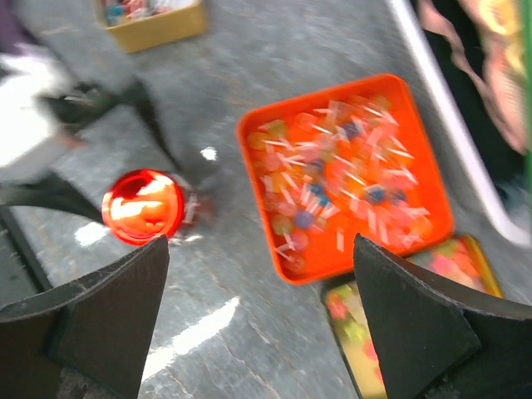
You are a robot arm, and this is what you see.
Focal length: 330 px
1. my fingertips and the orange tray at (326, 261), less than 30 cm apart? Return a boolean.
true
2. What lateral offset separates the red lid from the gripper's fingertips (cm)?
left by 9.4 cm
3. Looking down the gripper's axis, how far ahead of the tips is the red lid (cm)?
8.3 cm
